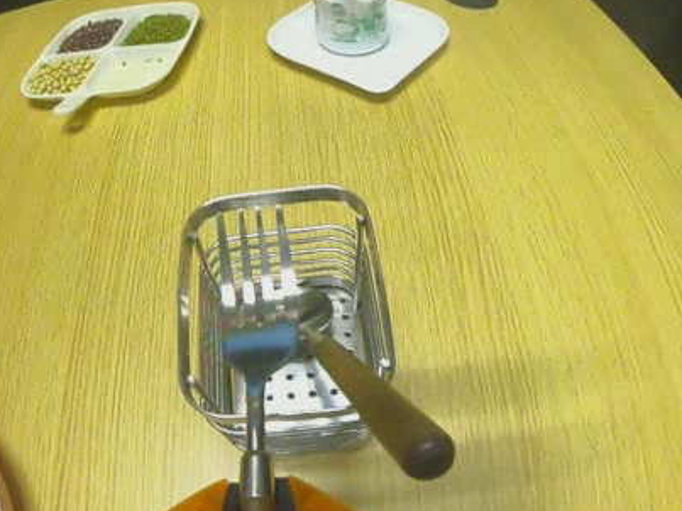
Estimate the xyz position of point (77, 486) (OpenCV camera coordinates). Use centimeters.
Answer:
(-12.6, 13.1, 22.8)

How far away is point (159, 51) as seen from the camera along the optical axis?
42.5cm

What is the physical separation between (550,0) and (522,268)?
37.0 cm

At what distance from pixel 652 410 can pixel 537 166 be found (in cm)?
18.5

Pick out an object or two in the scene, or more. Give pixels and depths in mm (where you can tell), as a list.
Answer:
- white coaster (410, 53): 402 mm
- wire cutlery holder (202, 315)
- spoon (388, 413)

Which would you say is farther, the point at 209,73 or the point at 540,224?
the point at 209,73

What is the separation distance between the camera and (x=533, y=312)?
277 mm

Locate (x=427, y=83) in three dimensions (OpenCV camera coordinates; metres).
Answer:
(0.067, -0.145, 0.392)

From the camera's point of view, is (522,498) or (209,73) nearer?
(522,498)

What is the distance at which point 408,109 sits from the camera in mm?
376

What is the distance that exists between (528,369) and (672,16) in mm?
707

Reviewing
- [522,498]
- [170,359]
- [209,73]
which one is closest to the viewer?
[522,498]

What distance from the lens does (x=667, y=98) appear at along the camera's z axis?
0.38 meters

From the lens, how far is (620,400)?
24.2cm

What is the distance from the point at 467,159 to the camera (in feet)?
1.13

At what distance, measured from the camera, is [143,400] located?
258 mm

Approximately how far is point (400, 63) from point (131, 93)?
20.9 centimetres

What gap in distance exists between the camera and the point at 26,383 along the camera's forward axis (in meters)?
0.26
